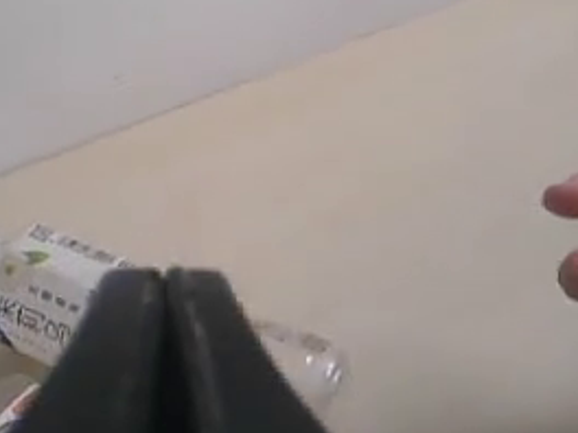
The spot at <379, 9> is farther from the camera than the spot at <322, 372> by 33.3 cm.
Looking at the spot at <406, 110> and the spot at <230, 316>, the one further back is the spot at <406, 110>.
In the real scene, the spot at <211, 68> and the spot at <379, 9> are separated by 16.6 cm, point to point.
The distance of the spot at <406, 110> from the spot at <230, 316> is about 66.7 cm.
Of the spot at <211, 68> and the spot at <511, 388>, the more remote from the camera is the spot at <211, 68>.
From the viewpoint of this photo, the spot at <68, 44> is 62.2 cm away.
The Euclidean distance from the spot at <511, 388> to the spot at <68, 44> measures 30.5 cm.
